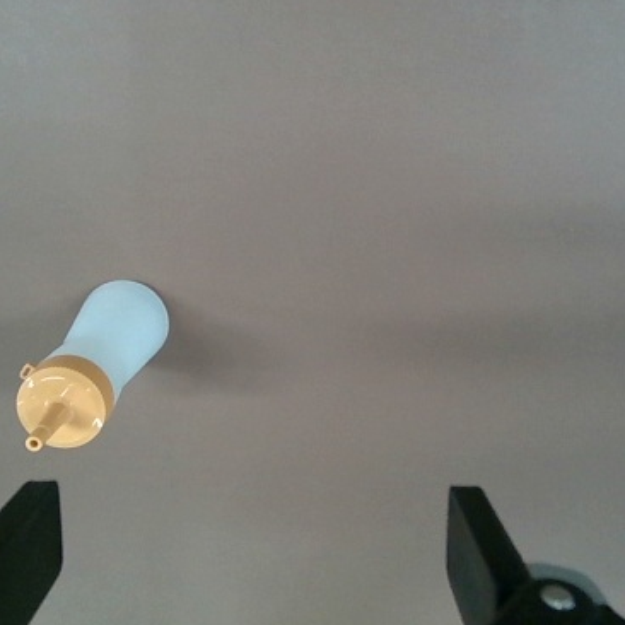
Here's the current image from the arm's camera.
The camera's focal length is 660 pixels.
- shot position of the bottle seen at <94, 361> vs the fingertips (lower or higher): Higher.
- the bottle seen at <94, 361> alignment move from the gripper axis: 114 millimetres to the left / 30 millimetres down.
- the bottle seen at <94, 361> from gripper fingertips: 265 millimetres.
